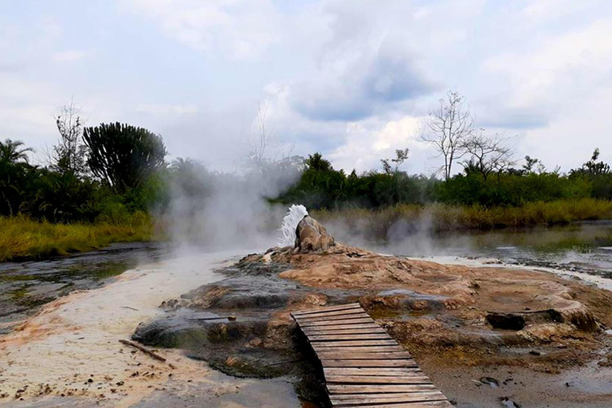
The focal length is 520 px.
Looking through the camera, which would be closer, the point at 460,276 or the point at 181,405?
the point at 181,405

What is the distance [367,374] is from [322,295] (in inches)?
117

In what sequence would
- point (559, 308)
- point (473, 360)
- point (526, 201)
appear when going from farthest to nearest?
point (526, 201) → point (559, 308) → point (473, 360)

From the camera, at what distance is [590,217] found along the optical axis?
28.5 m

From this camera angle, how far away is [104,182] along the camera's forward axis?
99.4 feet

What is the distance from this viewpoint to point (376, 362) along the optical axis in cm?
448

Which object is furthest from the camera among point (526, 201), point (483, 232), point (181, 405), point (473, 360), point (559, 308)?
point (526, 201)

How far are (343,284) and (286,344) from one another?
2.49 m

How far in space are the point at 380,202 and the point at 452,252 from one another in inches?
515

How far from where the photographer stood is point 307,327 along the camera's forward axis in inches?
218

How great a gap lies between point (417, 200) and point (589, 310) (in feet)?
69.7

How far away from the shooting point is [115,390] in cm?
444

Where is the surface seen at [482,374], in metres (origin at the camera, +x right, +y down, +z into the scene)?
(1.64, 1.58, 4.79)

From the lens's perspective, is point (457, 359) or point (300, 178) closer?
point (457, 359)

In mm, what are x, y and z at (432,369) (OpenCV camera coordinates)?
(1204, 1577, 4926)

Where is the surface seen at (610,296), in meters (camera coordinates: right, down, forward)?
(4.49, 1.37, 7.63)

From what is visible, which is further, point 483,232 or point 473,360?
point 483,232

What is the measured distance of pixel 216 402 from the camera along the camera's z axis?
4.24 m

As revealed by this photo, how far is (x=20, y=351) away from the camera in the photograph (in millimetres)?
5535

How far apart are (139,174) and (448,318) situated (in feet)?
88.6

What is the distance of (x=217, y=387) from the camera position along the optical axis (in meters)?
4.55

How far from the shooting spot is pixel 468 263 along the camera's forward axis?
11.7m

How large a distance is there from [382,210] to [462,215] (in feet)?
13.1
